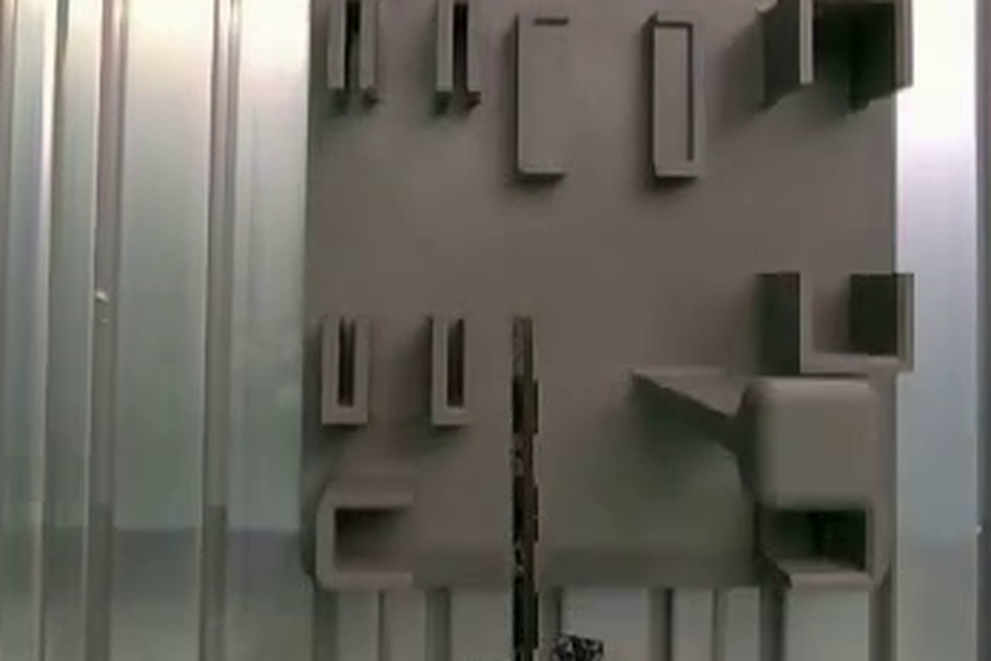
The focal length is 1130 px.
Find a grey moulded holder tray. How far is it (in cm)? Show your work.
Location: (645, 163)
Endpoints: (305, 277), (909, 285)
Apparent span = √((909 - 305)² + (285 - 277)²) = 604 px
Physical span ≈ 20.1 cm
Distance from the camera = focal length · physical span / apparent span = 1130 · 20.1 / 604 = 37.6 cm
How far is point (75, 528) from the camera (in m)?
0.39
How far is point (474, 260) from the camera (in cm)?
39.6
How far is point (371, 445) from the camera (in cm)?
39.1
